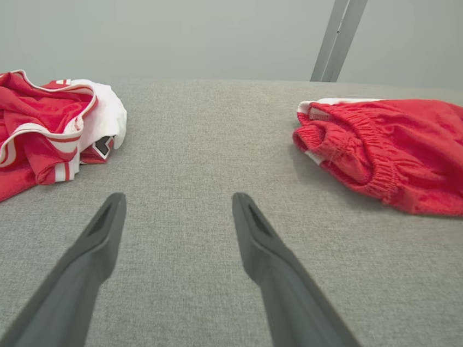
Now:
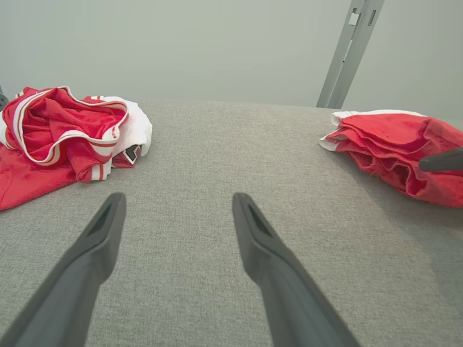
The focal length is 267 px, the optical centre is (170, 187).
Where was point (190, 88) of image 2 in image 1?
[174, 66]
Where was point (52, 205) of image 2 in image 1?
[9, 215]
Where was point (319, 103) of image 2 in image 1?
[313, 77]
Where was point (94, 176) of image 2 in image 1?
[59, 177]
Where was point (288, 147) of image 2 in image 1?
[284, 129]
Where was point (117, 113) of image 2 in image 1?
[84, 99]
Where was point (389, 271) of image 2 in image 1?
[408, 276]
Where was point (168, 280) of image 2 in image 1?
[147, 304]
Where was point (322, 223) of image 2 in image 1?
[327, 220]
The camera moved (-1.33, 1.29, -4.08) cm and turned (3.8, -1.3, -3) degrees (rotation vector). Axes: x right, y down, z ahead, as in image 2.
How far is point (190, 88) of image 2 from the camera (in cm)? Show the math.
Match in image 1: (174, 66)
Lens distortion: small
With the camera's turn undone = (174, 66) rotated by (-3.8, 1.3, 3) degrees = (186, 87)
Shift in x = 186 − 190 = -4 px, too small to triangulate
Depth ≈ 77.5 cm
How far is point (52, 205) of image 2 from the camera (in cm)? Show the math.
Match in image 1: (9, 215)
Lens distortion: small
With the camera's turn undone = (9, 215) rotated by (-3.8, 1.3, 3) degrees = (14, 224)
Shift in x = 14 − 52 = -38 px
Pixels from centre = 14 − 170 = -156 px
Depth = (focal length × move right − pixels from centre × move ahead) ÷ shift = (267 × (-1.33) − (-156) × (-4.08)) ÷ (-38) = (-355.11 − 636.48) ÷ (-38) = -991.59 ÷ (-38) = 26.1 cm
